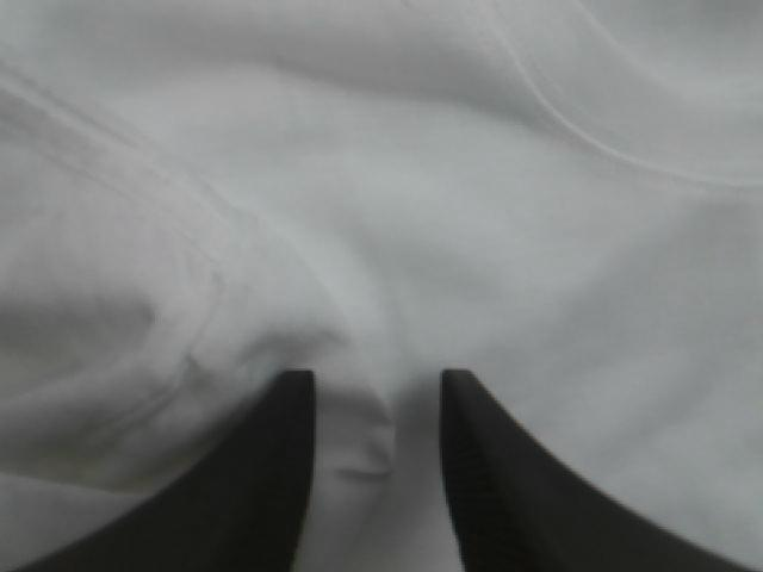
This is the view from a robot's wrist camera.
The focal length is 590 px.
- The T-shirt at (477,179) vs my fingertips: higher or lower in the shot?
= higher
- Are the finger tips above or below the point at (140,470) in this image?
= above
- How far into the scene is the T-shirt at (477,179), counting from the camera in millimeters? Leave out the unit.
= 140
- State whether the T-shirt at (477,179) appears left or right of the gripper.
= right
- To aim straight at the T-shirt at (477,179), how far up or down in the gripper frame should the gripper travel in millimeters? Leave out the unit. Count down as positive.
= -40
